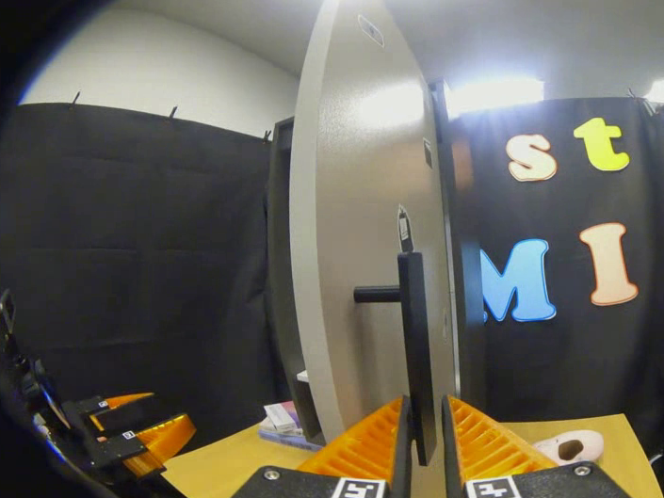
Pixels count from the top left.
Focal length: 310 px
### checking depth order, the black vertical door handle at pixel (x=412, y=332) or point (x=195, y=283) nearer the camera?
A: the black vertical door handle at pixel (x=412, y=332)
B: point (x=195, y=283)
A: the black vertical door handle at pixel (x=412, y=332)

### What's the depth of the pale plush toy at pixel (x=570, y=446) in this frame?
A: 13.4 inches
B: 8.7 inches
A: 13.4 inches

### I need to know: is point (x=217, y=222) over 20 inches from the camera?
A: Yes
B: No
A: Yes

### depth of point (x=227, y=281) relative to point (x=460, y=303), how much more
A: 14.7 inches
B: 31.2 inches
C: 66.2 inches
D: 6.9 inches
B: 31.2 inches

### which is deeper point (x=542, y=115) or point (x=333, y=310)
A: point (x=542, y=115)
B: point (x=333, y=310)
A: point (x=542, y=115)

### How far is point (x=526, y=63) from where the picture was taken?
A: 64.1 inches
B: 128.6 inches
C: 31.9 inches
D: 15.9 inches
A: 64.1 inches

